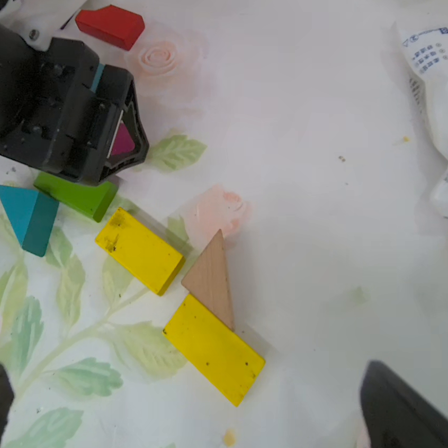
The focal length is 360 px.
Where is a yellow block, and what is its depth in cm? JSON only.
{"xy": [212, 349], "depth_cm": 21.7}
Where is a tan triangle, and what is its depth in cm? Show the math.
Position in the image: (211, 277)
Edges: (182, 285), (228, 279)
Size in the image = sqrt((228 - 182)^2 + (285 - 279)^2) = 46 px
Physical size: about 2.9 cm
Distance from the camera = focal length * physical size / size in the image = 360 * 2.9 / 46 = 22.7 cm
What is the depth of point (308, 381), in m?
0.22
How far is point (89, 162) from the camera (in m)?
0.20
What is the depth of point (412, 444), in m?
0.07
